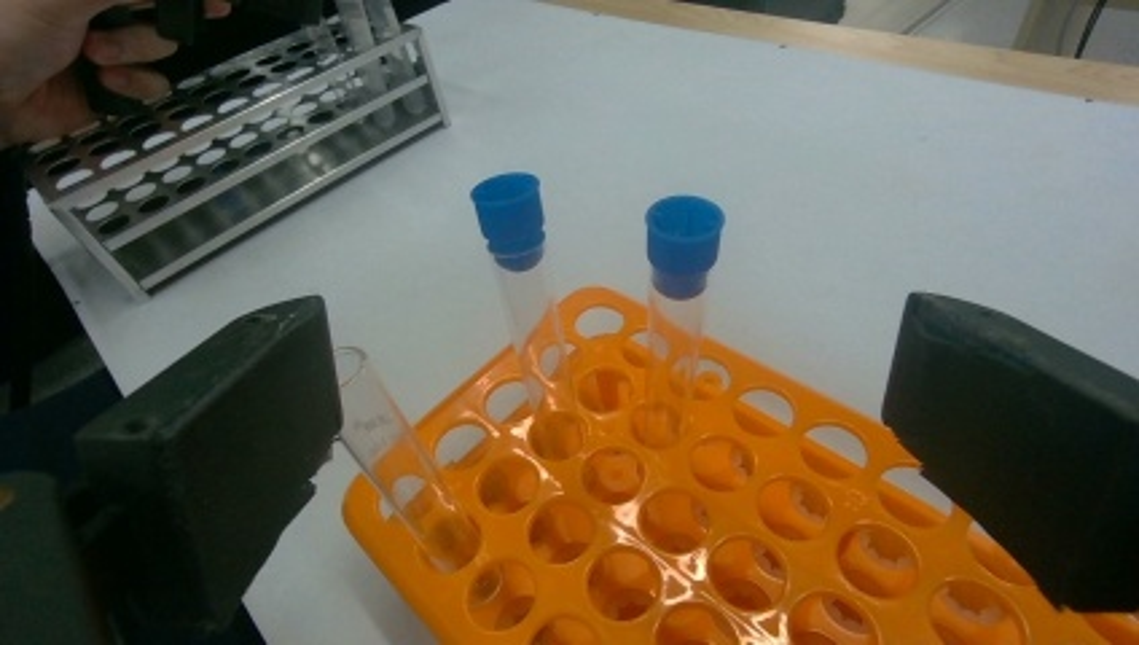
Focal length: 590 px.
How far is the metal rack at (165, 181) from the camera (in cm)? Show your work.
Physical span ≈ 23.8 cm
Edges: (70, 229), (431, 68)
Span in pixels = √((431 - 70)² + (229 - 68)²) = 395 px
Depth = focal length · physical span / span in pixels = 590 · 23.8 / 395 = 35.5 cm
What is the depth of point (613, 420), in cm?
18.3
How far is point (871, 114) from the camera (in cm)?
37.5
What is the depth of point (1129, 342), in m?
0.230
